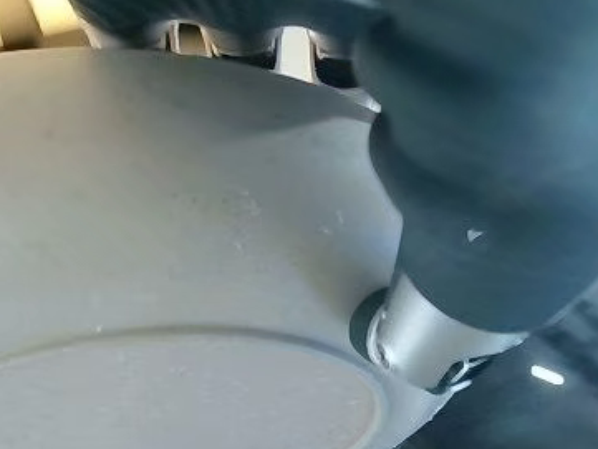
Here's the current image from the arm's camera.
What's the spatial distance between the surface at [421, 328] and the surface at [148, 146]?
My estimate is 6.2 centimeters.
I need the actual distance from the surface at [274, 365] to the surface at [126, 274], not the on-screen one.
About 4.5 centimeters, straight-line.
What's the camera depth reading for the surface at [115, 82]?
Approximately 9.3 centimeters.
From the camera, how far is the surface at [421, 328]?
The depth is 10.2 centimeters.
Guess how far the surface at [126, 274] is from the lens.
Close to 9.7 centimeters.
